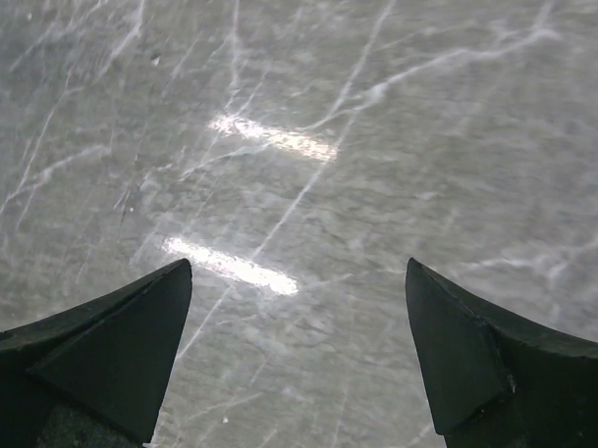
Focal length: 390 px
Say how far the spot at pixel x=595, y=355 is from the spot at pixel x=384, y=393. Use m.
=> About 0.333 meters, straight-line.
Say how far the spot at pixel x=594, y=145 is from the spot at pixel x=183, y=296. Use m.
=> About 0.336 meters, straight-line.
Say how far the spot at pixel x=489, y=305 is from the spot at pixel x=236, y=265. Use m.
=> About 0.318 meters, straight-line.
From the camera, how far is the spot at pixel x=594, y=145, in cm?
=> It's roughly 30.1 centimeters from the lens.
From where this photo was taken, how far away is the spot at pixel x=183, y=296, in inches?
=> Depth: 5.6 inches.
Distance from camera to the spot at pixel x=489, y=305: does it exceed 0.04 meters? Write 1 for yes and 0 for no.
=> 1
